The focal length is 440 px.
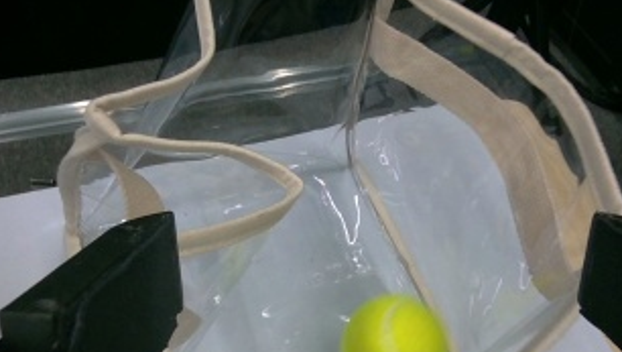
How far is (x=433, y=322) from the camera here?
0.320 metres

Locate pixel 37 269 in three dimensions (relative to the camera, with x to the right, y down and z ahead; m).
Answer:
(-0.203, 0.070, 0.339)

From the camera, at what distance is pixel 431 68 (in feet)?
0.817

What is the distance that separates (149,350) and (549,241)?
180 millimetres

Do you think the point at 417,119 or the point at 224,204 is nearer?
the point at 224,204

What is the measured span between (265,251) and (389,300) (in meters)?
0.106

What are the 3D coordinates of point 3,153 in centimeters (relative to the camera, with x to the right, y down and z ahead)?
(-78.3, -5.5, 118.7)

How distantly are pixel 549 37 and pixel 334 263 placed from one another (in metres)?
1.392

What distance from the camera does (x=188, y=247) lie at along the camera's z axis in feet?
0.540

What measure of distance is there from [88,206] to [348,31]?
24.5cm

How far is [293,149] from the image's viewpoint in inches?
16.27

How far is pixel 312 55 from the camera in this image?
0.301 meters

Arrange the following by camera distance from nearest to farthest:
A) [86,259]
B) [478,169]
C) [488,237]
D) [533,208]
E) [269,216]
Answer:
[86,259] → [269,216] → [533,208] → [488,237] → [478,169]

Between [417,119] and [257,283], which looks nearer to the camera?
[257,283]

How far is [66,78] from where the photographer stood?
1.311 meters

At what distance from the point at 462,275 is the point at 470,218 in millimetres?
57

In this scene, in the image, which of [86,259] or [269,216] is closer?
[86,259]

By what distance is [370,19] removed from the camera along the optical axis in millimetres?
252

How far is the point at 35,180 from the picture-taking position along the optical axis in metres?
1.158

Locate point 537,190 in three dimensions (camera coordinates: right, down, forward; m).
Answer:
(0.113, 0.007, 0.212)

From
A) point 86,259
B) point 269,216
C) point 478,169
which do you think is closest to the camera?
point 86,259

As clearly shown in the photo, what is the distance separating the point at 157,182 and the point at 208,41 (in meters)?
0.201

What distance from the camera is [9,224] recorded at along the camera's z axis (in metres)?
0.356
